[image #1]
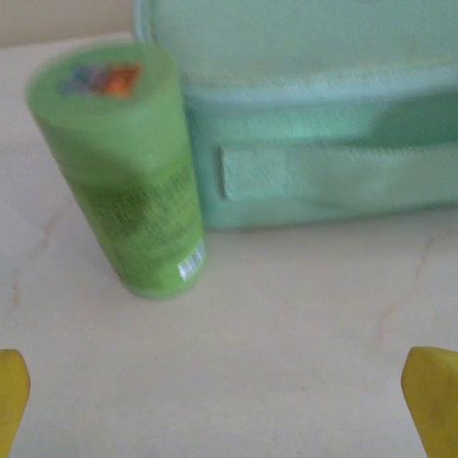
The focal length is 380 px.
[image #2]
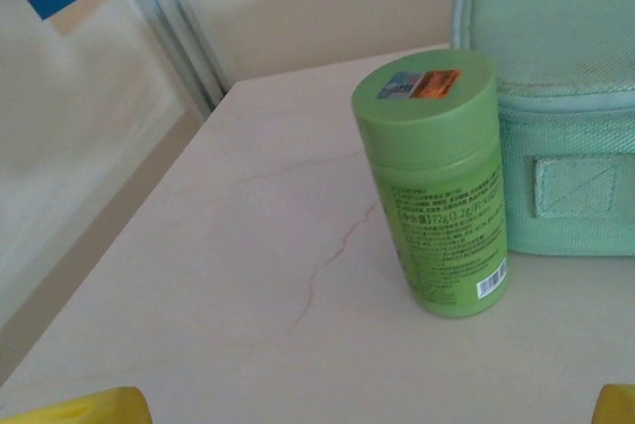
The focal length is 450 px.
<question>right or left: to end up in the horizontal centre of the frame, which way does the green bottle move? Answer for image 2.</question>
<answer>left</answer>
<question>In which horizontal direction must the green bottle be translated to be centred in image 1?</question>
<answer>right</answer>
